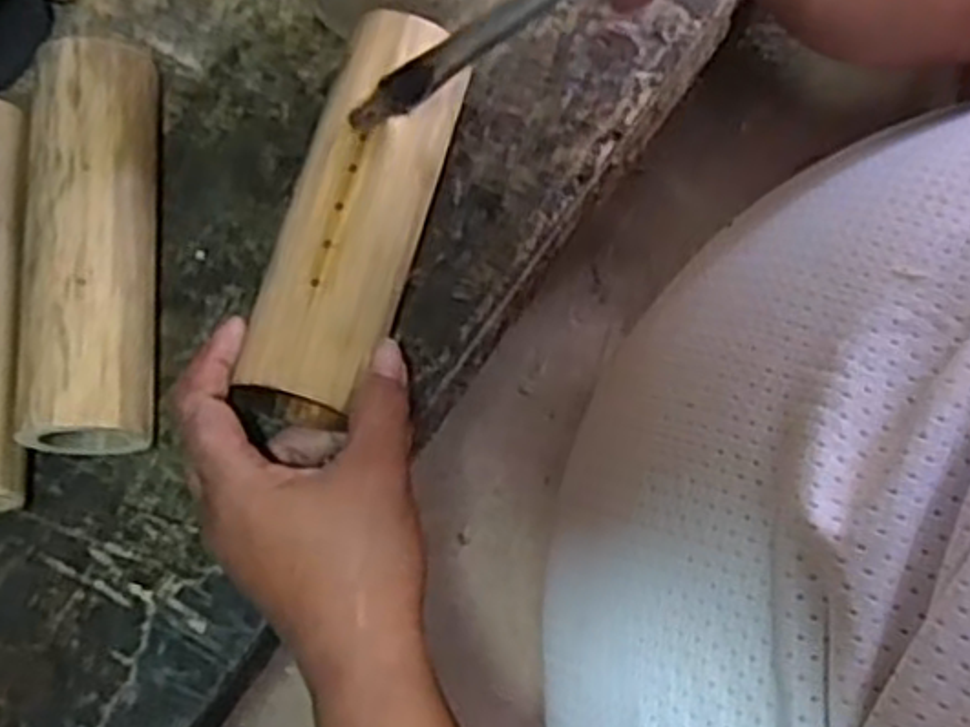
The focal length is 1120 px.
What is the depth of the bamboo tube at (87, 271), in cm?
49.6
